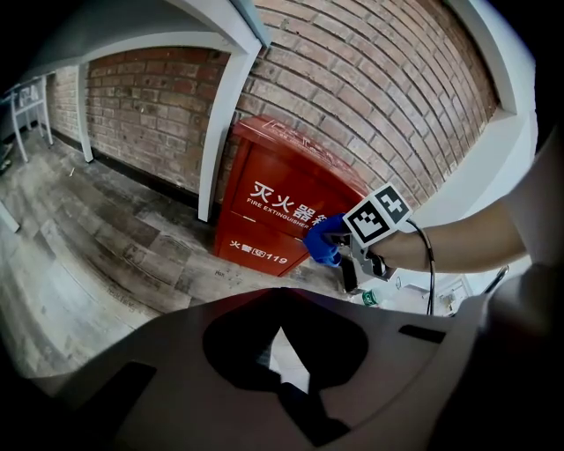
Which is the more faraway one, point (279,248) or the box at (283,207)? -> point (279,248)
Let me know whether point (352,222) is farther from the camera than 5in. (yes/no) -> Yes.
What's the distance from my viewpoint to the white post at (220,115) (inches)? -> 12.0
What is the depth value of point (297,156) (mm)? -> 231
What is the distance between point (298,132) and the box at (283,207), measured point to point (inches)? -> 8.7
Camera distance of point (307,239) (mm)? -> 373
